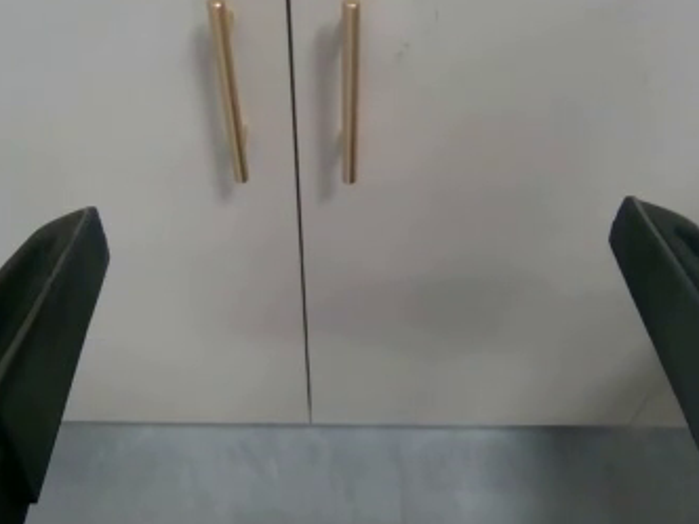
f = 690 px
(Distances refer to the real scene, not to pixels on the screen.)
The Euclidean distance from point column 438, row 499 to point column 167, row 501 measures 34.9cm.
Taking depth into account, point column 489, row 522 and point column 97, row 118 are 69.4cm apart.
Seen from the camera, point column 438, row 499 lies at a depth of 89.0cm.
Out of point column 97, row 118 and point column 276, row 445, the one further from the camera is point column 276, row 445.
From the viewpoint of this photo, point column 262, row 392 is 75.5cm away.
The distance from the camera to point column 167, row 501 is 86.3cm.
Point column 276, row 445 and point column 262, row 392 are 19.4cm apart.
